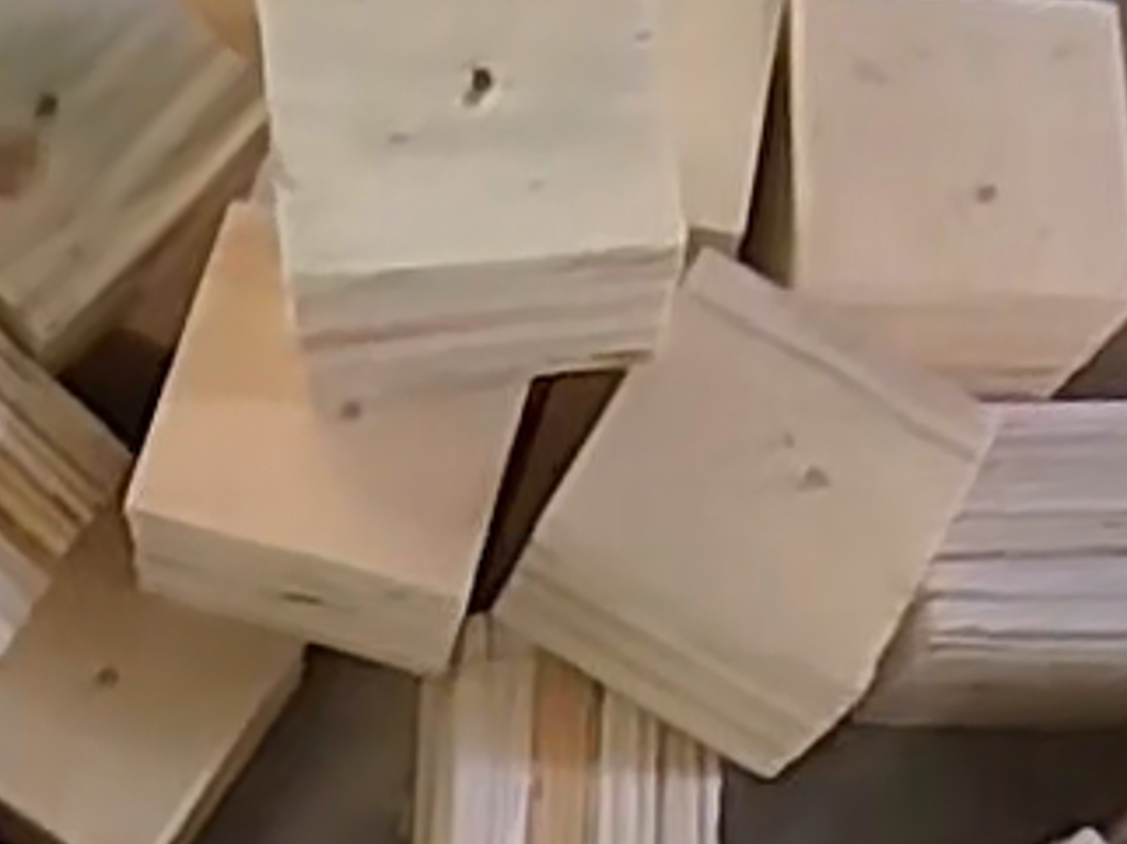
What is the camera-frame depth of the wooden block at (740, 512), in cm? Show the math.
Opposite edges: (859, 347), (644, 710)
Actual size parallel to the image plane ~ 11.5 cm
Apparent size = sqrt((859 - 644)**2 + (710 - 347)**2) = 422 px
Focal length ~ 2180 px
Depth = focal length * actual size / apparent size = 2180 * 11.5 / 422 = 59.4 cm
